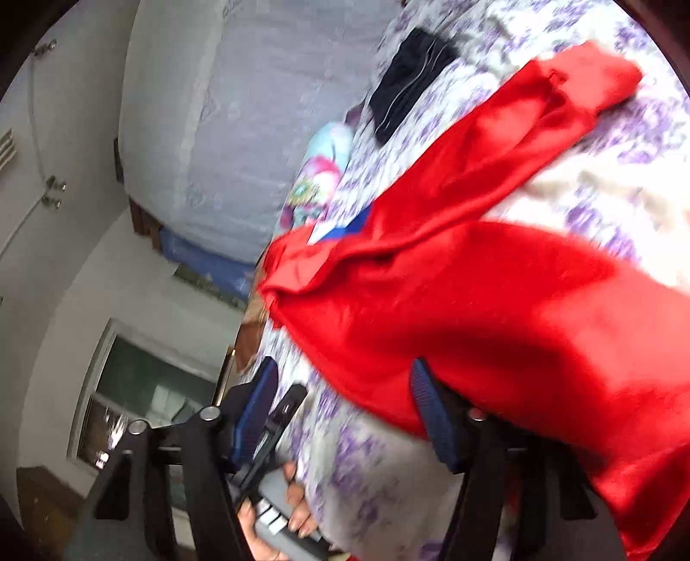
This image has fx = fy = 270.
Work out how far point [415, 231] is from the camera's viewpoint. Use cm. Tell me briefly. Point [415, 231] sits 17.0 centimeters from the camera.
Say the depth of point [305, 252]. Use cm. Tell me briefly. In camera coordinates, point [305, 252] has a depth of 31.6 centimeters.
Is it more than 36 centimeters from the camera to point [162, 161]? Yes
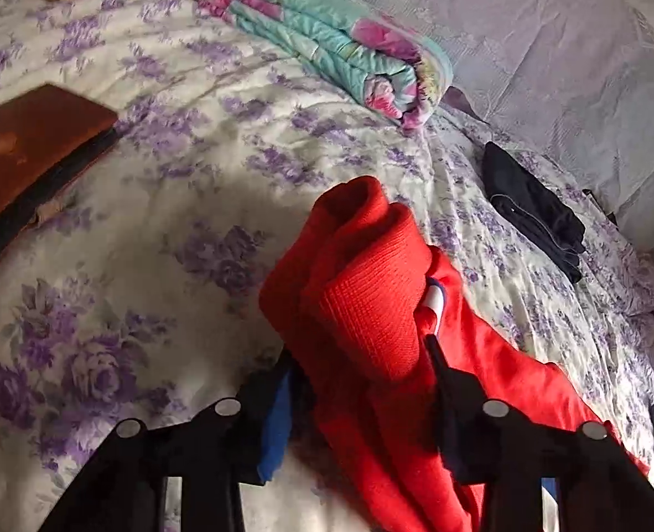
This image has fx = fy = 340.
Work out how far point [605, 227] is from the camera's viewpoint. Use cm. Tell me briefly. Point [605, 227] sits 68.2 centimeters from the camera.
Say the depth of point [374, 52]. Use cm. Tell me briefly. In camera coordinates, point [374, 52] has a depth of 39.2 centimeters.
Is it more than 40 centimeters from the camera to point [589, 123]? Yes
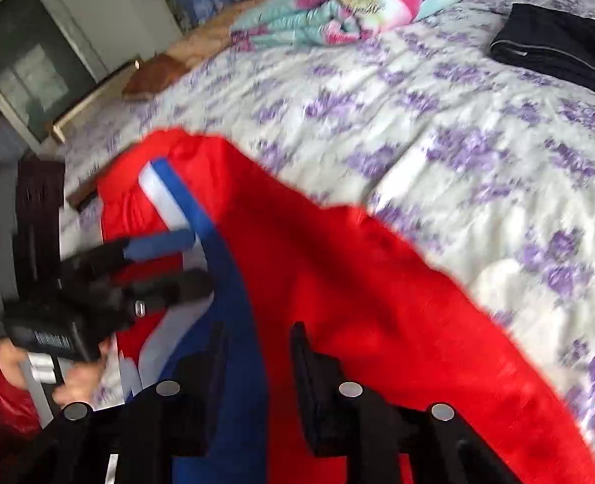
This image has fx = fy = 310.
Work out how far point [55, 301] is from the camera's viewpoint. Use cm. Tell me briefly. Point [55, 301] sits 11.9 centimeters from the camera.
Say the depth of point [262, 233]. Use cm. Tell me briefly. In camera coordinates, point [262, 233] has a depth of 20.1 centimeters.
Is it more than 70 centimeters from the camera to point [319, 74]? No
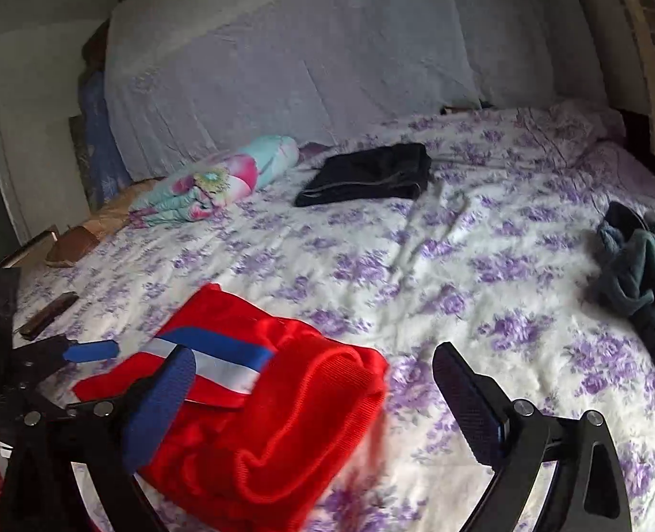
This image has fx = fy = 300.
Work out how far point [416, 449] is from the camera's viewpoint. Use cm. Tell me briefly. Point [416, 449] sits 14.2 centimeters from the camera.
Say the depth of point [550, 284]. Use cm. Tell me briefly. In camera coordinates, point [550, 284] has a depth of 22.0 centimeters.
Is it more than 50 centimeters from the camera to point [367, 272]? No
